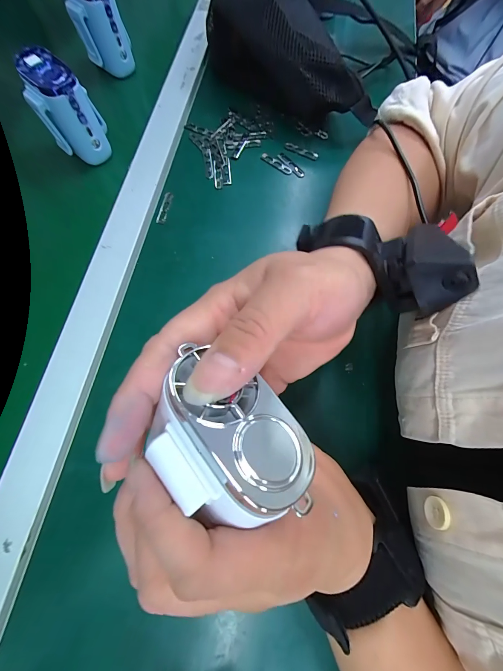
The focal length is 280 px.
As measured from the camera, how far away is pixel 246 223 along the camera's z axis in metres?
0.310

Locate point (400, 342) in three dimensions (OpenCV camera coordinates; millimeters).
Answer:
(104, 5, 193)

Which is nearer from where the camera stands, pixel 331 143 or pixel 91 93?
pixel 331 143

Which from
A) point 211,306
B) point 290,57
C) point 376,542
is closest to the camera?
point 211,306

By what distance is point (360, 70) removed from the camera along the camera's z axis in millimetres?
387

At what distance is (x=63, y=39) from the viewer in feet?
1.181

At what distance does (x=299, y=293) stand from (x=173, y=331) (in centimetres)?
5.3

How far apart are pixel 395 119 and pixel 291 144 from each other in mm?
151

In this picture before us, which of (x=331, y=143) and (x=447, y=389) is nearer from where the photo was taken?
(x=447, y=389)

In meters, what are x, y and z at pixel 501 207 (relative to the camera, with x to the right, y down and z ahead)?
(0.145, -0.074, 0.161)

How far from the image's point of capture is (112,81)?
1.305ft

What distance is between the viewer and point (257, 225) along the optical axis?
0.308m

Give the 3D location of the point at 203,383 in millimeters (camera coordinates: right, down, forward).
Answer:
(-17, 17, 97)

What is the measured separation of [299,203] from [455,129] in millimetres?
148

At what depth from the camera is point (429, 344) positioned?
16.3 cm

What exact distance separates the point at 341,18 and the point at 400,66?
105 mm

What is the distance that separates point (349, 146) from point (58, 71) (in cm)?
31.7

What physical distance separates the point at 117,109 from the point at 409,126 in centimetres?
43.8

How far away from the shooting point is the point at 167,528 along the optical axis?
0.092 meters

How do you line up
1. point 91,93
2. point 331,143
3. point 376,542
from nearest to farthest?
point 376,542 → point 331,143 → point 91,93

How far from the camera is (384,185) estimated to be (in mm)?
218

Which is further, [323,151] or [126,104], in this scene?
[126,104]

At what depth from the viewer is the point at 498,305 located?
0.470 feet
